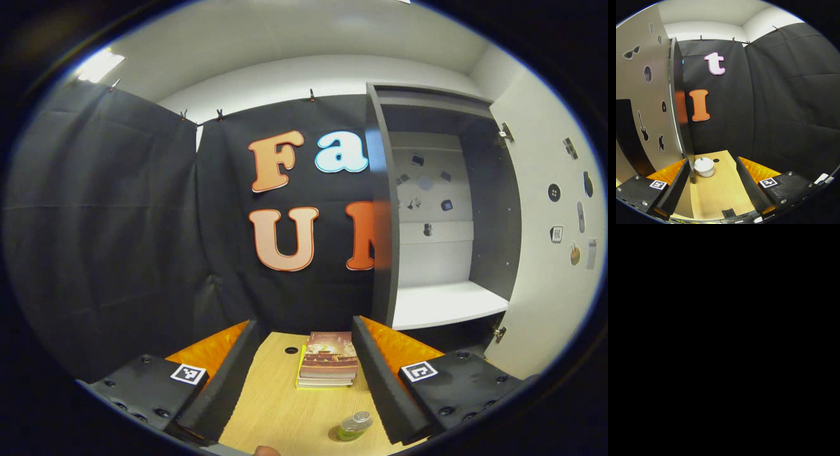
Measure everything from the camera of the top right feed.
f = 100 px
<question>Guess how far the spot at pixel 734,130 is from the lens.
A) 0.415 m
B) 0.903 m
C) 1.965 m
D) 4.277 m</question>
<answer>A) 0.415 m</answer>
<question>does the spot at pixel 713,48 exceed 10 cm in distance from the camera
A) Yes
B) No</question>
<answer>A) Yes</answer>
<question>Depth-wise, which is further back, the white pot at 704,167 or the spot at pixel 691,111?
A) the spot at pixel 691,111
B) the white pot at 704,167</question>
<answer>A) the spot at pixel 691,111</answer>
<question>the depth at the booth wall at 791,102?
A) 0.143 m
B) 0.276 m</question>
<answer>B) 0.276 m</answer>
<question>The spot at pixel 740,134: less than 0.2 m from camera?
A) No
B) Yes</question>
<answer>A) No</answer>
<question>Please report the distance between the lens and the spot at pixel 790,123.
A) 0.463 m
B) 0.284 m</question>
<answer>B) 0.284 m</answer>
